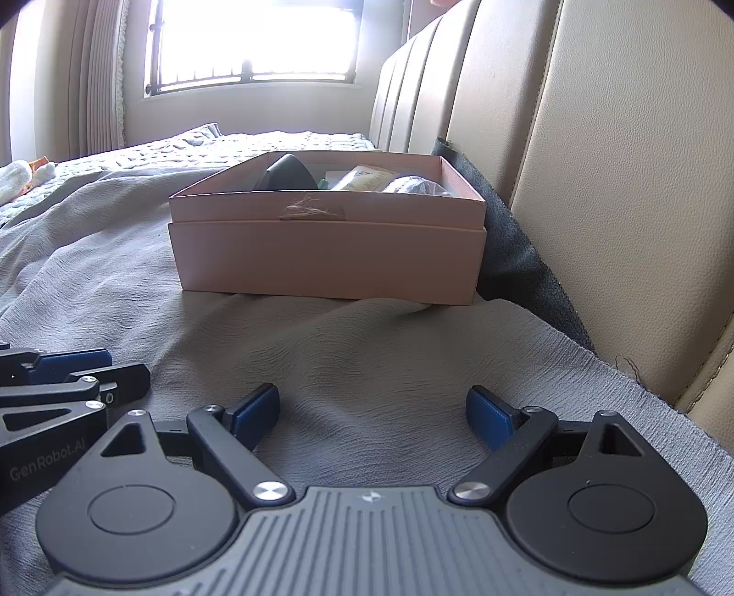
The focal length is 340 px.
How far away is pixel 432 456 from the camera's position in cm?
12.2

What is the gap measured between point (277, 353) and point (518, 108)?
234 mm

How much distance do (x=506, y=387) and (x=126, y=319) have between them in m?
0.225

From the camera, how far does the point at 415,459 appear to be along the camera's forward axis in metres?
0.121

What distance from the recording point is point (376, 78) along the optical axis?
173.2 centimetres

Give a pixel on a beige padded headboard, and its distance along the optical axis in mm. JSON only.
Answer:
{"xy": [596, 184], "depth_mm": 138}

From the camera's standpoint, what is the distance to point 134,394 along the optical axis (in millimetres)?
114

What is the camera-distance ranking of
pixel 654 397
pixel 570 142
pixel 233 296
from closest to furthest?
pixel 654 397, pixel 570 142, pixel 233 296

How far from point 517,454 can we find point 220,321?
0.562ft

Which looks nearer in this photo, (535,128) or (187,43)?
(535,128)

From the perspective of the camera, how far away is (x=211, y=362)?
0.157 metres

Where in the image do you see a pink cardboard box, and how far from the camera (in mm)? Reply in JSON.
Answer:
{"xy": [328, 257], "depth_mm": 195}

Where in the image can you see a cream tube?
(367, 178)

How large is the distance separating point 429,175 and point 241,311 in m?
0.247

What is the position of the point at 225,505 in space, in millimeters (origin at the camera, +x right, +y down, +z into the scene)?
(-25, 34, 48)

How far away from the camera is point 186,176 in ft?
1.215

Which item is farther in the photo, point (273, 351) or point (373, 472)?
point (273, 351)

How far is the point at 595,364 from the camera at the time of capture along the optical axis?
126 millimetres

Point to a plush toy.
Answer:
[19,177]

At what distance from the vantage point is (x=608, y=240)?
0.431 ft

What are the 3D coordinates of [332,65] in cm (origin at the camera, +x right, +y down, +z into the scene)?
(-24.1, -151.0, 173.8)
